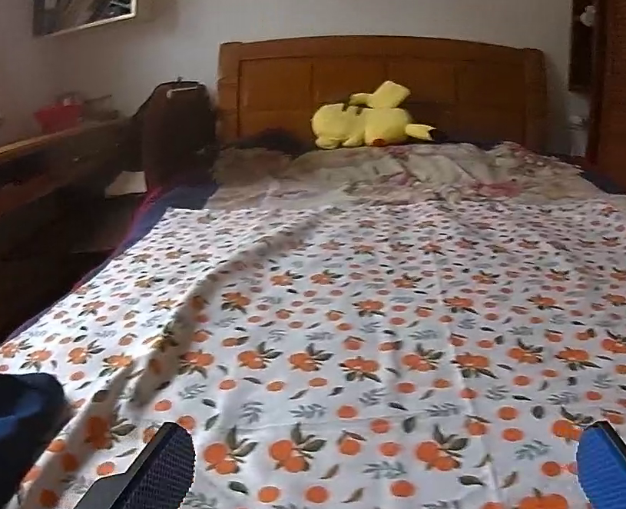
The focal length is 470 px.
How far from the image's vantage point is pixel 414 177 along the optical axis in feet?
5.239

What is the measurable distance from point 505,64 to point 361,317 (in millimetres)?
1771

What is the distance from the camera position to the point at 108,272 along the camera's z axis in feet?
3.025

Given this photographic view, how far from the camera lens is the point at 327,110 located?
6.105 feet

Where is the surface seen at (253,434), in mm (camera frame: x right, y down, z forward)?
(-64, 178, 450)

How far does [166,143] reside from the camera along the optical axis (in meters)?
1.417

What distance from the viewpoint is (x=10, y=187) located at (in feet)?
4.192

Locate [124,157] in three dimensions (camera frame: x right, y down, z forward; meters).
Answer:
(-0.862, -0.444, 1.998)

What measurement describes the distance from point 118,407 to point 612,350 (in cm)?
61.9

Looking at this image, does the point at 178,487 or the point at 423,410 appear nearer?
the point at 178,487

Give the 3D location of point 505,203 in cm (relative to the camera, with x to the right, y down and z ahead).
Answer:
(52.7, -14.8, 122.9)

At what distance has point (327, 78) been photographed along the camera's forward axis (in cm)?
198.2

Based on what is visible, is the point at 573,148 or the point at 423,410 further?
the point at 573,148

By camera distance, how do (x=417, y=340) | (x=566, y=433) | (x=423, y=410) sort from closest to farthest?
(x=566, y=433) → (x=423, y=410) → (x=417, y=340)

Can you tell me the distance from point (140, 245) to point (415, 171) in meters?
0.989

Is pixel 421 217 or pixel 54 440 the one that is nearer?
pixel 54 440

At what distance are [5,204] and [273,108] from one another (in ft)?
3.909

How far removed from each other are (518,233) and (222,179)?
3.335 ft

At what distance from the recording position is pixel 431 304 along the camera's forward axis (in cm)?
70.2

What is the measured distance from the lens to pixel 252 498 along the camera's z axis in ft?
1.206

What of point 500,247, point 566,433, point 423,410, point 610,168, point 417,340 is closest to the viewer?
point 566,433

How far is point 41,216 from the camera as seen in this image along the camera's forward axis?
1436 mm

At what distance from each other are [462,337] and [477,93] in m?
1.671
